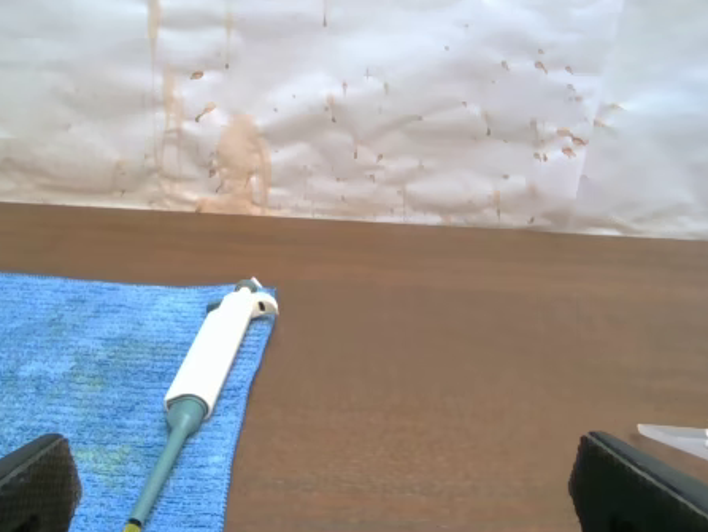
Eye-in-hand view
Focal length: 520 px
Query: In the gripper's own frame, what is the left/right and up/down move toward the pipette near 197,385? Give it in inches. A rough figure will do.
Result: Left: 3 in, down: 6 in
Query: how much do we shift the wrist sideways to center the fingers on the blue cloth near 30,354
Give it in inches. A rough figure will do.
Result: Left: 9 in
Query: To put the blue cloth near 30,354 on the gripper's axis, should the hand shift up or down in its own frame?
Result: Down
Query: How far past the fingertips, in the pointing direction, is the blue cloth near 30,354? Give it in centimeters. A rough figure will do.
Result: 23 cm
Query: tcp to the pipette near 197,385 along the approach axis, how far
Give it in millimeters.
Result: 193 mm
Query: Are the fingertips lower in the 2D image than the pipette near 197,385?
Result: Yes
